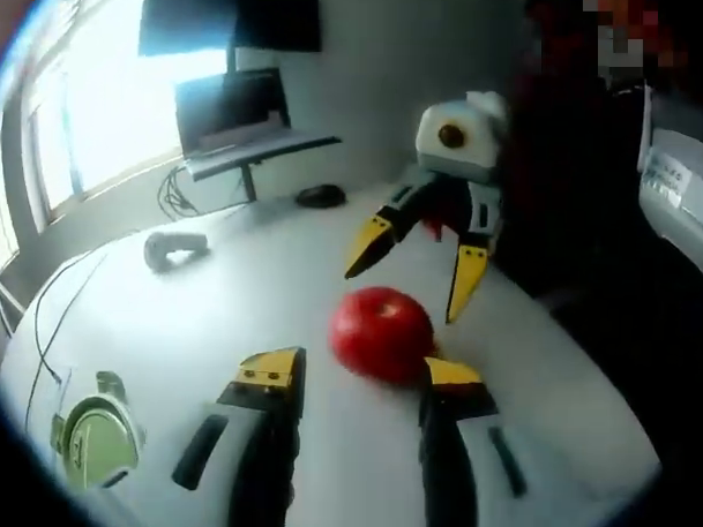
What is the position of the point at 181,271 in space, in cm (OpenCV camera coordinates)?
(-25.8, 1.6, 30.7)

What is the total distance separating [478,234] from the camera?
0.546ft

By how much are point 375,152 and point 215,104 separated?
651mm

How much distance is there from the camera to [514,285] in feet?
0.74

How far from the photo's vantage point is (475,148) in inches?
6.40

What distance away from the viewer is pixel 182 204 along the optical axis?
55.1cm

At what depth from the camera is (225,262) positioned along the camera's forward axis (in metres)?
0.32

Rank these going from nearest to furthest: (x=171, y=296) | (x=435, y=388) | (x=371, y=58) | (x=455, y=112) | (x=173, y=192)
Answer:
(x=435, y=388)
(x=455, y=112)
(x=171, y=296)
(x=173, y=192)
(x=371, y=58)

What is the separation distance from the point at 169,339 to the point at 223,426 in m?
0.22

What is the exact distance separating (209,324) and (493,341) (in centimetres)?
27.0

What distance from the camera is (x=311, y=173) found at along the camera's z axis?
36.45 inches

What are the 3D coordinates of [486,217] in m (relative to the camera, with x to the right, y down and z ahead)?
(0.108, -0.036, 0.172)

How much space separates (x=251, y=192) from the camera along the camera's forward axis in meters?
0.74

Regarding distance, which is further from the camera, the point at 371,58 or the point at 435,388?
the point at 371,58

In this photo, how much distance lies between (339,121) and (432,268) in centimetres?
79.4

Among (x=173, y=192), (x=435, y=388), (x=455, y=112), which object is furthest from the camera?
(x=173, y=192)

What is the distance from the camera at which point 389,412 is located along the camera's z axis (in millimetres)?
141

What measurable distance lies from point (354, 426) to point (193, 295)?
0.24 metres

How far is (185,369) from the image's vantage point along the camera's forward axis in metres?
0.17

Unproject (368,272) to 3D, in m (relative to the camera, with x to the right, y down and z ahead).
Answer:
(0.019, 0.010, 0.274)

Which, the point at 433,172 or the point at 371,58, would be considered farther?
the point at 371,58

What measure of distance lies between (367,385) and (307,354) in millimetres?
56

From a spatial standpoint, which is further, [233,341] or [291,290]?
[291,290]
